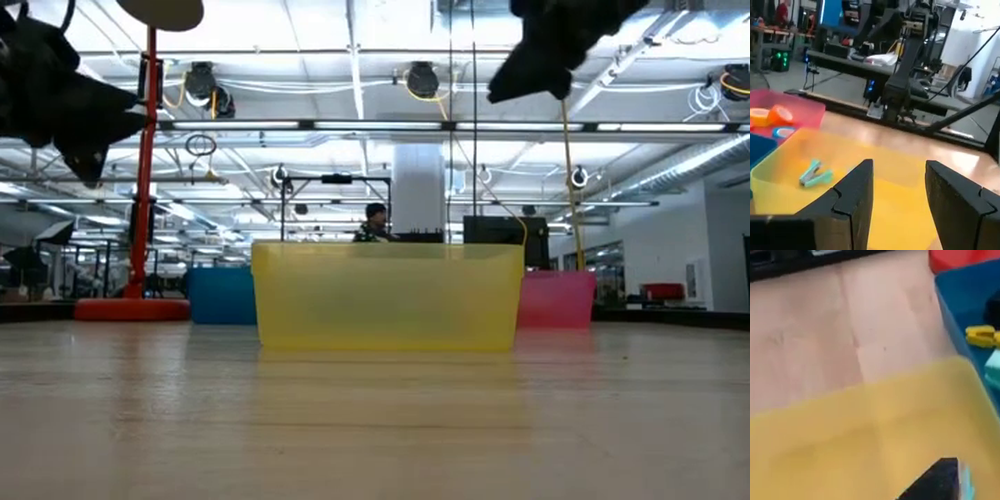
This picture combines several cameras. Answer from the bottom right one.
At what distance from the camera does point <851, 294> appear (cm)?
Approximately 58.2 centimeters
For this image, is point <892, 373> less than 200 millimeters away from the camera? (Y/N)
N
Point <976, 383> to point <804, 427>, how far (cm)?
Approximately 18.6 centimeters
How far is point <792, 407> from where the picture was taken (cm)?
Approximately 37.6 centimeters
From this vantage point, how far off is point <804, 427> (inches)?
Approximately 15.6 inches
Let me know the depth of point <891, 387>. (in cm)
Approximately 38.2 centimeters
